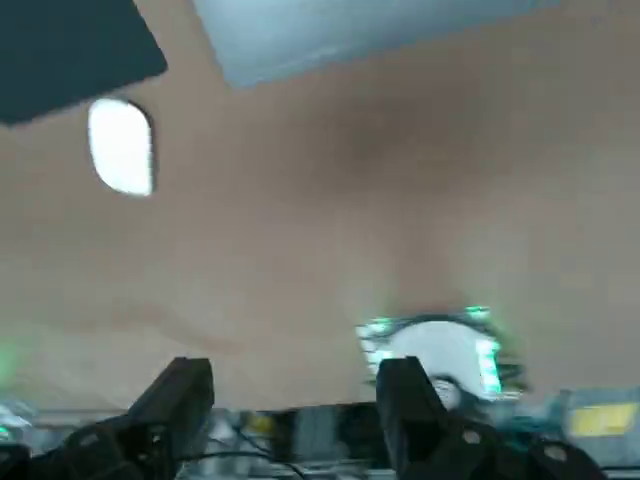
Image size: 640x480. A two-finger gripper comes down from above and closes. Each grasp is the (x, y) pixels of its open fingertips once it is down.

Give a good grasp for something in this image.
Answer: [[86, 134], [163, 156]]

